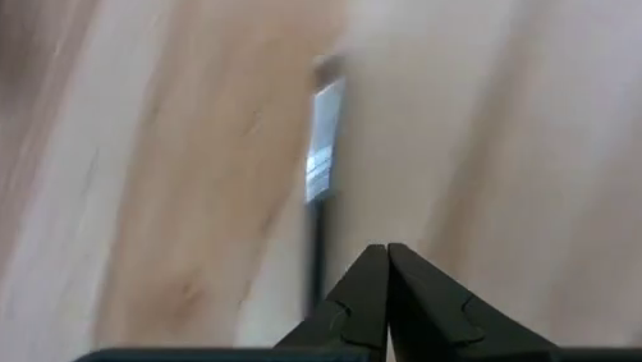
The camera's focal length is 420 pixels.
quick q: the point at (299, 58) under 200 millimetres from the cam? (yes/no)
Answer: Yes.
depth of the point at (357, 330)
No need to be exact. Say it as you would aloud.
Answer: Sixty-two millimetres.
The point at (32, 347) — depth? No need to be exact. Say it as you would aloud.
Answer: One hundred twenty-five millimetres.
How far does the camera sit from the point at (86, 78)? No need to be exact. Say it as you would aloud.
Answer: One hundred seven millimetres.
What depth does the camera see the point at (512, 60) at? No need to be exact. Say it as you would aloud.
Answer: One hundred twelve millimetres.
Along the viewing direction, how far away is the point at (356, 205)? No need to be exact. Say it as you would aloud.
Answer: One hundred twenty millimetres.
